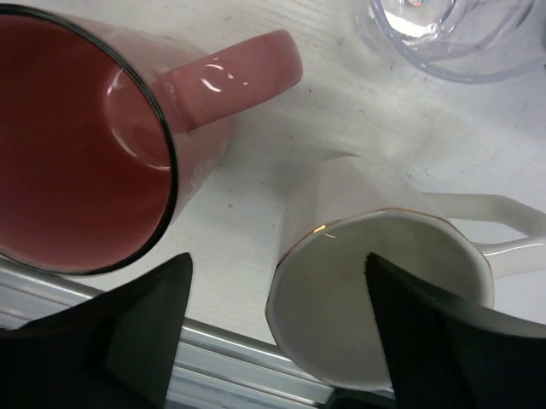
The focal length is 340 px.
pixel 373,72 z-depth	0.195m
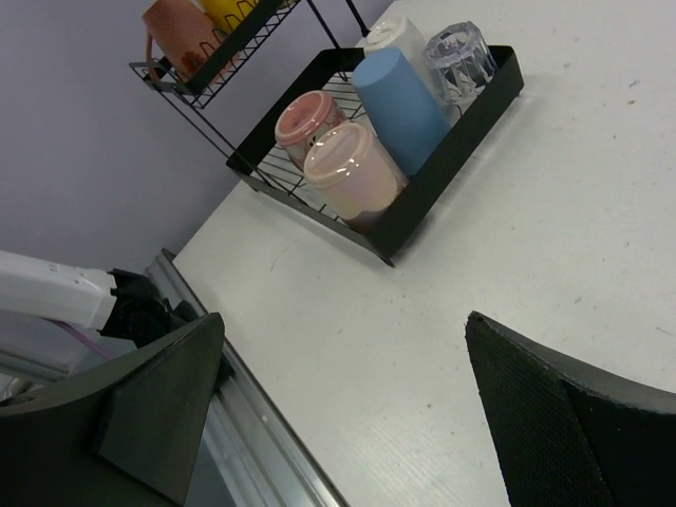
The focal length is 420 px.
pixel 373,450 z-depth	0.384m
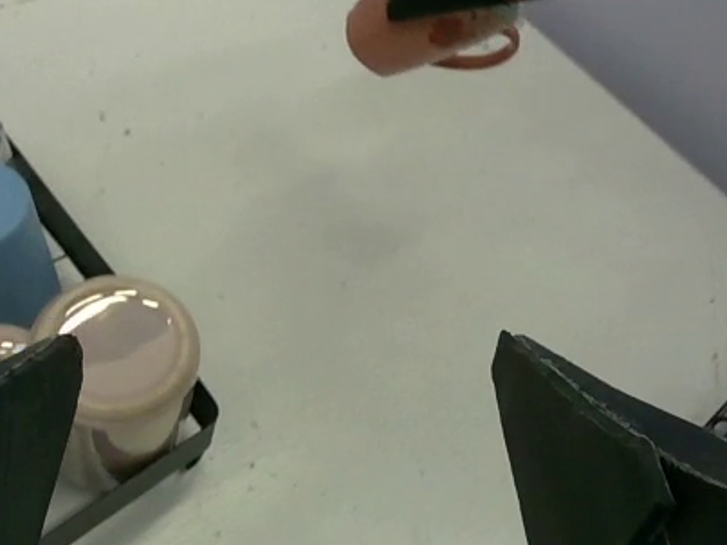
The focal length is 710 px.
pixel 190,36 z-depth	0.688m
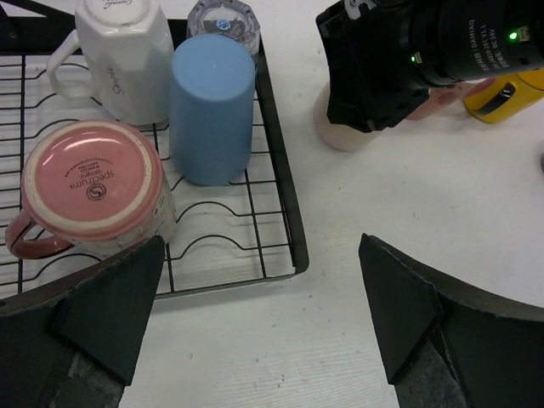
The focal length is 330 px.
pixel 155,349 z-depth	0.312m
